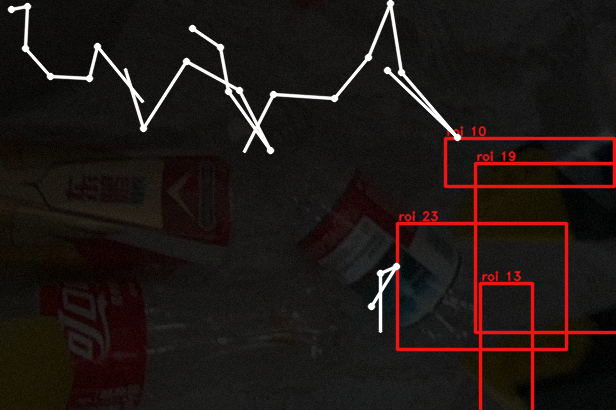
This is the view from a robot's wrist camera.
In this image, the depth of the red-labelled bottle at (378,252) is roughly 377 millimeters.
